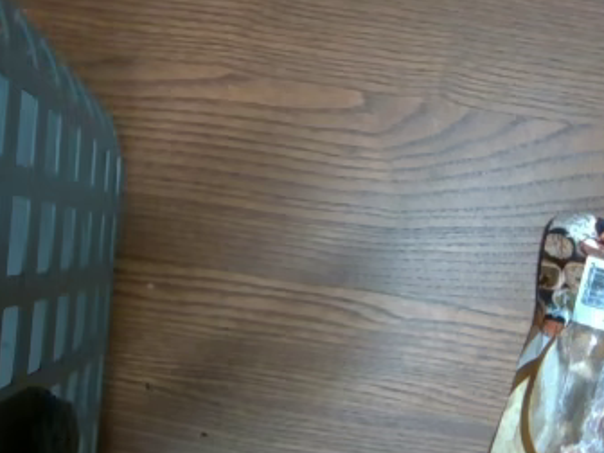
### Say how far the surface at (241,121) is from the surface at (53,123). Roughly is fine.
I get 16 cm.

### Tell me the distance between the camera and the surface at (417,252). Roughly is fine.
Roughly 36 cm from the viewpoint.

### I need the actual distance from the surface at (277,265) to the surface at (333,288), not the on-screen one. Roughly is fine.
Best guess: 4 cm.

